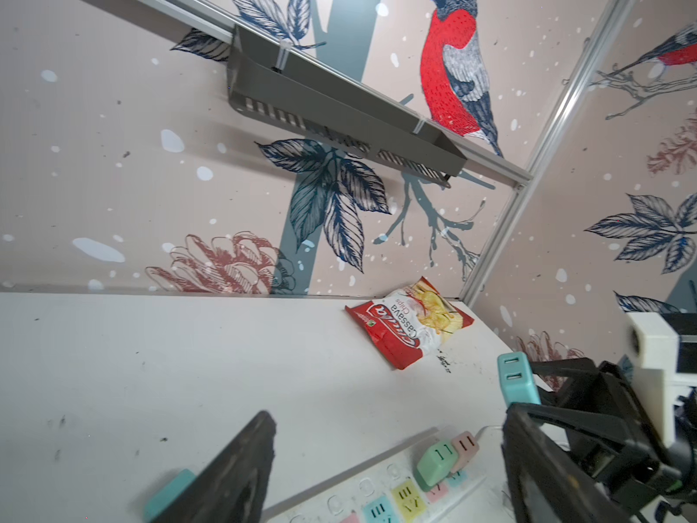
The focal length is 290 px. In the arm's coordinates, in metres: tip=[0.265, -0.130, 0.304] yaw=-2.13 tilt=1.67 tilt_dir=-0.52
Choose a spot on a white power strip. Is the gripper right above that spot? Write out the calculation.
White power strip: pixel (376, 493)
Going straight down, the gripper lands: below the image
Error right in the image ≈ 0.091 m
Error up in the image ≈ 0.157 m
Image right, in the arm's axes = (cos(yaw), sin(yaw)) = (cos(-2.13), sin(-2.13)) = (-0.531, -0.848)
Image up, in the arm's axes = (-sin(yaw), cos(yaw)) = (0.848, -0.531)
Move = error right × image right + error up × image up = 0.091 × (-0.531, -0.848) + 0.157 × (0.848, -0.531) = (0.085, -0.161) m
Goal = tip + move = (0.265, -0.130) + (0.085, -0.161) = (0.350, -0.291) m
Distance to move = √(0.085² + (-0.161)²) = 0.182 m
Lined up (within 0.02 m)? 0.182 ≥ 0.02, so no
